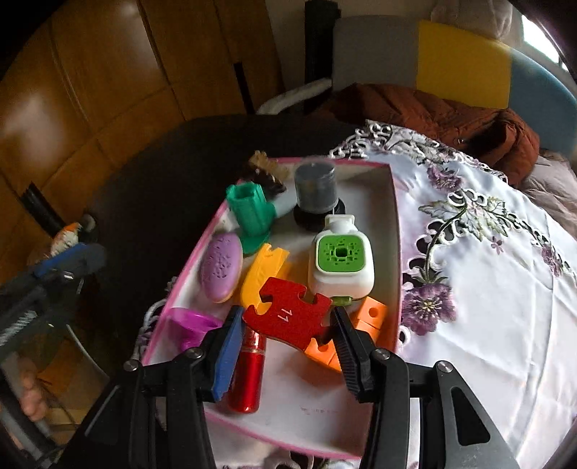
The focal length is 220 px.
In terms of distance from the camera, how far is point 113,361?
17.8 cm

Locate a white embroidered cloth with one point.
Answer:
(486, 288)

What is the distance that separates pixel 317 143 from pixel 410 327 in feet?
1.052

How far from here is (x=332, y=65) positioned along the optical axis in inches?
27.51

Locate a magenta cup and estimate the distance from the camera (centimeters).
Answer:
(190, 324), 14.4 centimeters

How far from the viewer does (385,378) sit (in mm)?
61

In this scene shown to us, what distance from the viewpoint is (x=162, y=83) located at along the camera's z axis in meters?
0.603

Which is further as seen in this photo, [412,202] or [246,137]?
[246,137]

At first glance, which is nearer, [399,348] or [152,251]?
[399,348]

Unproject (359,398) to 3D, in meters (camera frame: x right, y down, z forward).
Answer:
(0.025, 0.051, 0.063)

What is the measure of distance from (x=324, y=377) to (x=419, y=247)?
156 millimetres

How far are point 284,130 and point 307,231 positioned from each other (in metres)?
0.285

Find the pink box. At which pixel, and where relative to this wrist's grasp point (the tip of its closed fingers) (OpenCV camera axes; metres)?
(188, 274), offset (-0.096, -0.016, 0.070)

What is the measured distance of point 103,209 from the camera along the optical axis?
0.401 meters

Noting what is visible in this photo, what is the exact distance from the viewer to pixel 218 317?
0.626 ft

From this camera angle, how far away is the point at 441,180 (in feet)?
0.829

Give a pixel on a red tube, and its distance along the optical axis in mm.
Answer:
(249, 375), 137 mm

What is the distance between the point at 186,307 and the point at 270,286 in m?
0.127

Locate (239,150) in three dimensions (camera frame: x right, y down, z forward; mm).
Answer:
(-91, -196, 386)

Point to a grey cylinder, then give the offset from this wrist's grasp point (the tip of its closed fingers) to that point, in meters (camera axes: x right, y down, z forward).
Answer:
(315,191), offset (0.026, -0.094, 0.070)

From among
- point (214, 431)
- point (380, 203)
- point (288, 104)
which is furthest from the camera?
point (288, 104)

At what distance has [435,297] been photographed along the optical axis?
0.539 feet

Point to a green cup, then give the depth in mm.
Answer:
(252, 213), 209 mm
